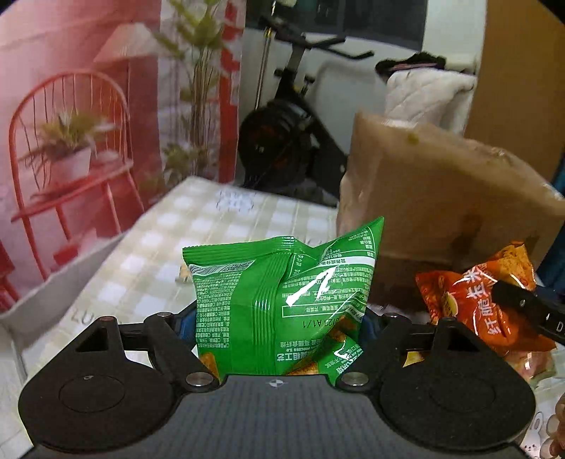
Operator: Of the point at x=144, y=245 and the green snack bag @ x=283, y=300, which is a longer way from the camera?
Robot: point at x=144, y=245
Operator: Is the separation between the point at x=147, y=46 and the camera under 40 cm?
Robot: no
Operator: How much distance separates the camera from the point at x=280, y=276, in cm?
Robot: 12
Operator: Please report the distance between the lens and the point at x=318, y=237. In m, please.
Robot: 0.44
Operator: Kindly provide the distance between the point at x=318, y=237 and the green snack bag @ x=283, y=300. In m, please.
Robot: 0.34
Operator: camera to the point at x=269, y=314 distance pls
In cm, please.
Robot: 11
